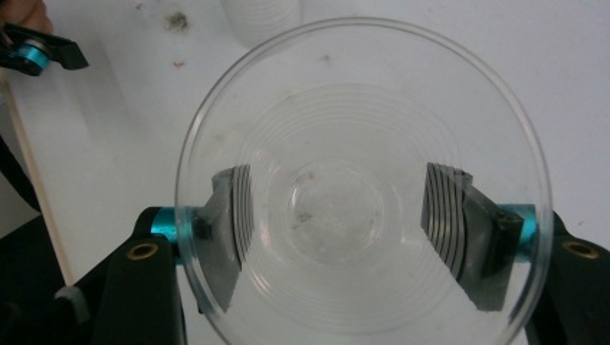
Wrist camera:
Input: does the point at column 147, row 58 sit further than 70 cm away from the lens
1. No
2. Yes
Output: 1. No
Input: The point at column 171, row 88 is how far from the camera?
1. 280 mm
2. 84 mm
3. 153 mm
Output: 1. 280 mm
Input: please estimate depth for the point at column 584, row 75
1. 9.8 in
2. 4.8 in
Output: 1. 9.8 in
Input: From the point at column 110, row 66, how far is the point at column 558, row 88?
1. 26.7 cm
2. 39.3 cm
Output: 2. 39.3 cm
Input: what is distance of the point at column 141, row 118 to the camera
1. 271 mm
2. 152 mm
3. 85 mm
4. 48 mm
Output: 1. 271 mm
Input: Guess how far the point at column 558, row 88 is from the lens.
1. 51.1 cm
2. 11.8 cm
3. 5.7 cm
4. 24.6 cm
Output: 4. 24.6 cm
